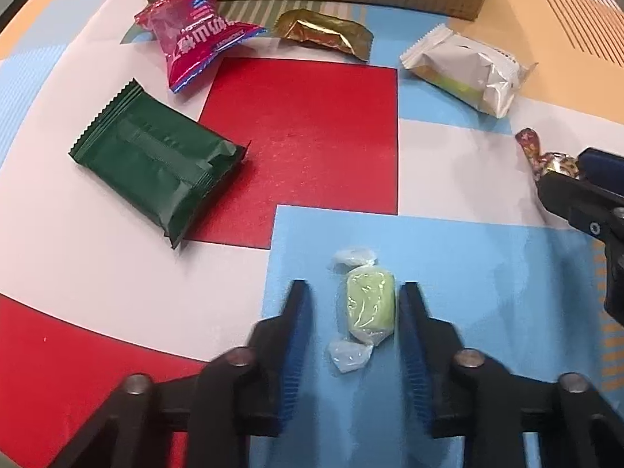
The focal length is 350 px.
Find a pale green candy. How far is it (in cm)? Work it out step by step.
Location: (369, 284)
Edge pixels: (370, 265), (370, 343)
Size in pixels = 343 - 265 = 78 px
Actual size ~ 2.8 cm
Distance = focal length * actual size / size in pixels = 350 * 2.8 / 78 = 12.6 cm
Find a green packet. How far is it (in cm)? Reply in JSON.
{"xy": [164, 162], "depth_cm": 13.7}
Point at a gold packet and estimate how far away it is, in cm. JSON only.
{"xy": [302, 25], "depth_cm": 17.1}
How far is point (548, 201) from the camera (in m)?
0.14
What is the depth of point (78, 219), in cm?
13.2
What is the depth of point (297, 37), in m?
0.17
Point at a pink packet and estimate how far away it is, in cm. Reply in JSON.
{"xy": [184, 20], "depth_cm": 15.3}
